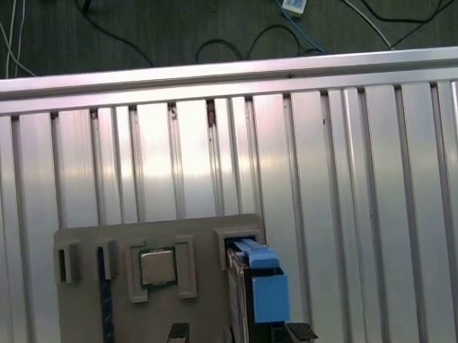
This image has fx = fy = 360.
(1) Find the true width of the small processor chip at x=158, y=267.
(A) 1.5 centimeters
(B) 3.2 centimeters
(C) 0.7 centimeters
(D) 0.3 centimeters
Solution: (B)
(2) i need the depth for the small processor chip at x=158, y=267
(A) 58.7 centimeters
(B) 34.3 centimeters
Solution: (B)
